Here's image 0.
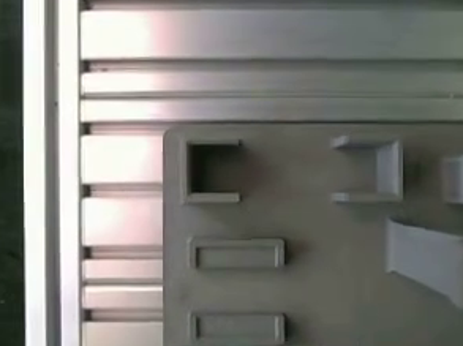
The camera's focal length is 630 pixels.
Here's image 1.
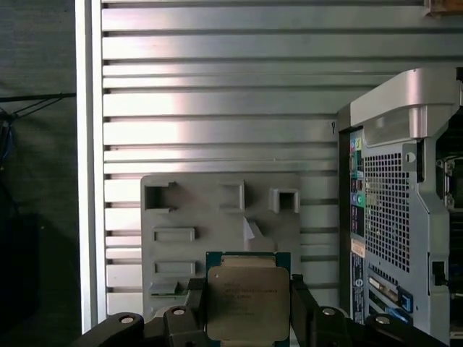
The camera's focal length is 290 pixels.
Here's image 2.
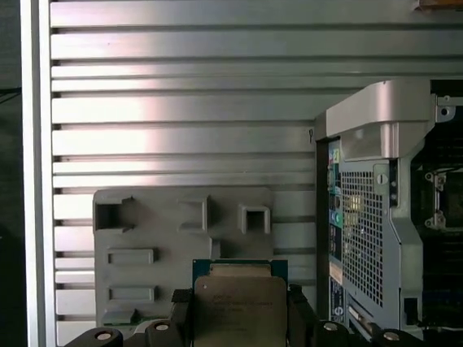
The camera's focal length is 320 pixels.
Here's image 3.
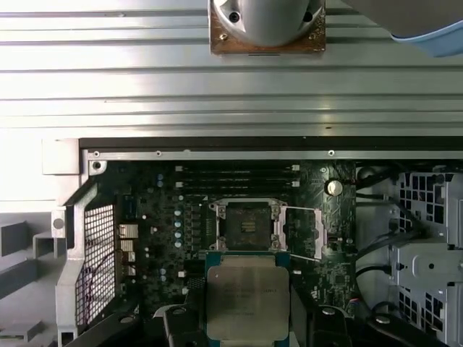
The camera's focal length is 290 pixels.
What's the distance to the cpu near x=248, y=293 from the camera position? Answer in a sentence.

In camera coordinates, the cpu near x=248, y=293 has a depth of 5.8 inches.

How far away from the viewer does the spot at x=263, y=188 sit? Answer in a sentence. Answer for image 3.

The range from the camera to the spot at x=263, y=188 is 14.7 inches.

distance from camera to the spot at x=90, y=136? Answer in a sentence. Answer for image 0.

By my estimate, the spot at x=90, y=136 is 15.7 inches from the camera.

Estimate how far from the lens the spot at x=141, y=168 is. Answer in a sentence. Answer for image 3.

Looking through the camera, the spot at x=141, y=168 is about 14.6 inches away.

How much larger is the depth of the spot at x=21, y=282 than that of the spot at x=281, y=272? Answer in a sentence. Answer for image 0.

Relative to the spot at x=281, y=272, the spot at x=21, y=282 is further back by 33.2 inches.

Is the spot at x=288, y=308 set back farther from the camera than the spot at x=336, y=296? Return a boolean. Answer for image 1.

false

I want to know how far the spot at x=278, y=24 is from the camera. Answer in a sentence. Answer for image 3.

Seen from the camera, the spot at x=278, y=24 lies at a depth of 13.4 inches.

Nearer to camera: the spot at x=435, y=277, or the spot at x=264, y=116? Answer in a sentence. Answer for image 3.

For the spot at x=435, y=277 versus the spot at x=264, y=116, closer to the camera is the spot at x=435, y=277.

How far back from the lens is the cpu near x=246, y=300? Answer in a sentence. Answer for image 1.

The depth of the cpu near x=246, y=300 is 5.8 inches.

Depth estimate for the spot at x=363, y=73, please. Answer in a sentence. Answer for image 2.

Measured from the camera, the spot at x=363, y=73 is 16.0 inches away.

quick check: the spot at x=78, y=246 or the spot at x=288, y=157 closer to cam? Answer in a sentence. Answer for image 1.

Checking the spot at x=78, y=246 against the spot at x=288, y=157, the one with less depth is the spot at x=288, y=157.

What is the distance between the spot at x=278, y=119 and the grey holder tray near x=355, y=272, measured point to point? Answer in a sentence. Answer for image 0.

The distance of the spot at x=278, y=119 from the grey holder tray near x=355, y=272 is about 4.2 inches.

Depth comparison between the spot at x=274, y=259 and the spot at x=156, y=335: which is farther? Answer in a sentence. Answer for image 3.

Of the spot at x=274, y=259 and the spot at x=156, y=335, the one farther from the camera is the spot at x=274, y=259.

